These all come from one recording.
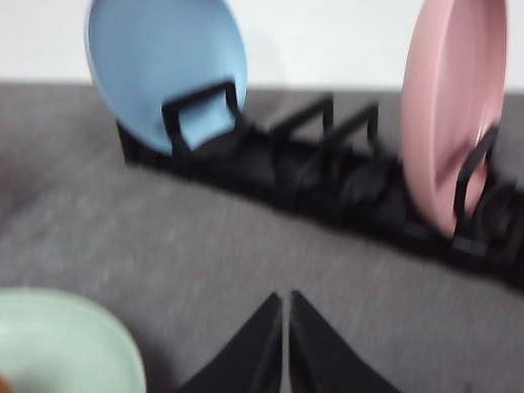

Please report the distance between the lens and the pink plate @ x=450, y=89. ~35.2 centimetres
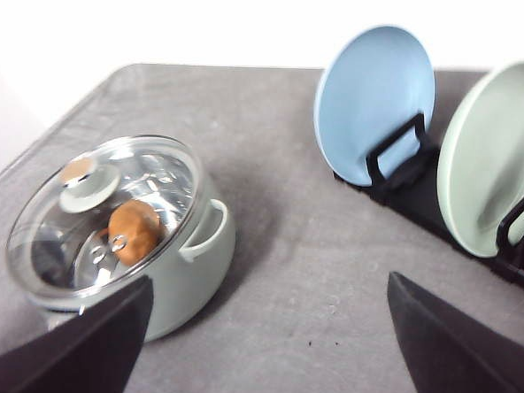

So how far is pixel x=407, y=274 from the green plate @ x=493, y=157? ~15.8 centimetres
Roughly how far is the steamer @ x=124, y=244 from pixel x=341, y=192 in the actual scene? ~29.6 centimetres
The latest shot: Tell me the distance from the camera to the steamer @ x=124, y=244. ~48.6 centimetres
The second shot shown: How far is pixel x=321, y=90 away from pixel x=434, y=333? ~39.1 centimetres
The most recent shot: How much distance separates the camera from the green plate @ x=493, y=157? ~42.1 centimetres
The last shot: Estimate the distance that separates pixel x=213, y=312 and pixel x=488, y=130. ~36.9 centimetres
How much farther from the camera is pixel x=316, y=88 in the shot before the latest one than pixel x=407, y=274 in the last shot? 24.7 centimetres
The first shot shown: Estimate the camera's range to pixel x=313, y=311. ~11.1 centimetres
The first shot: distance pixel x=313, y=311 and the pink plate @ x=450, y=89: ~29.8 centimetres
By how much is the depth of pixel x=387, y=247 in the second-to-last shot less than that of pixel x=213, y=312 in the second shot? 14.7 centimetres
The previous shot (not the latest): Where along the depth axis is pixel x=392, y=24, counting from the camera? ~65.3 centimetres
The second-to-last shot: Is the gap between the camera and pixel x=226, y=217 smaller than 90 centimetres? yes
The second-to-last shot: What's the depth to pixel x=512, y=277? ~29.9 centimetres
